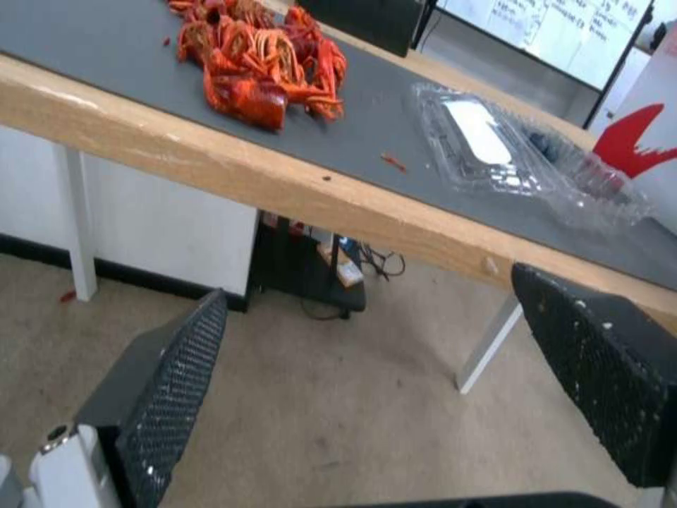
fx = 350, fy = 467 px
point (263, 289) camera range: 1242mm
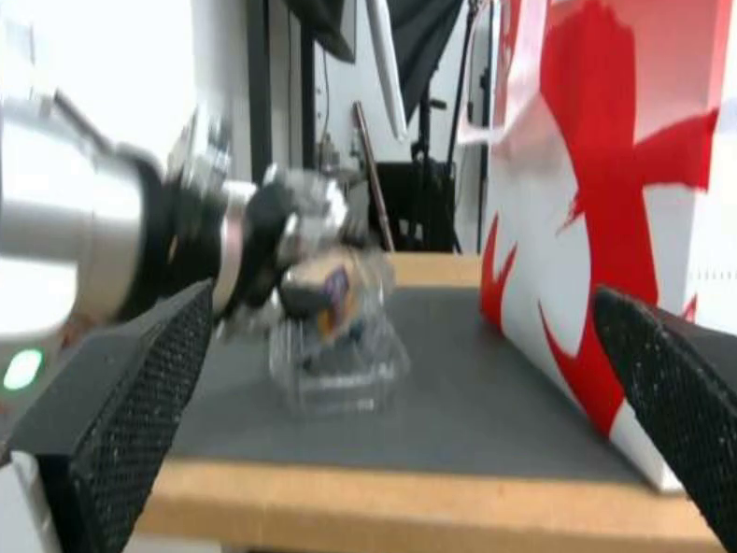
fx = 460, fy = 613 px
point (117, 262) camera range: 217mm
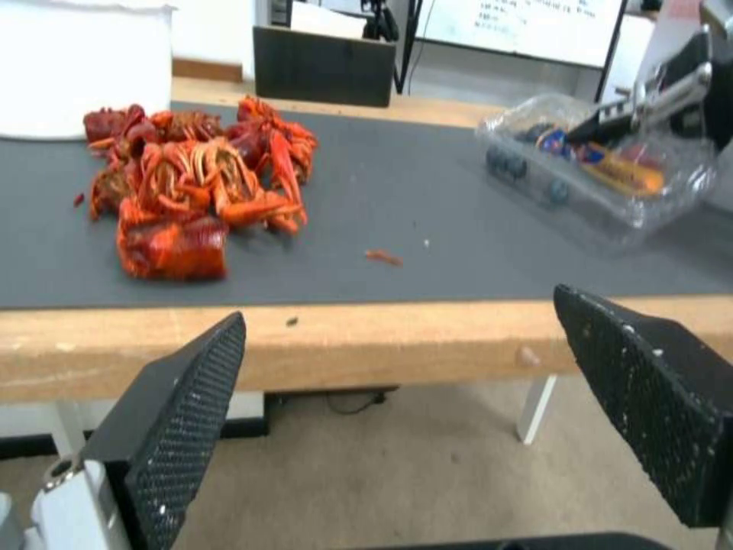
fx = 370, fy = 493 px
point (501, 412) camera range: 1246mm
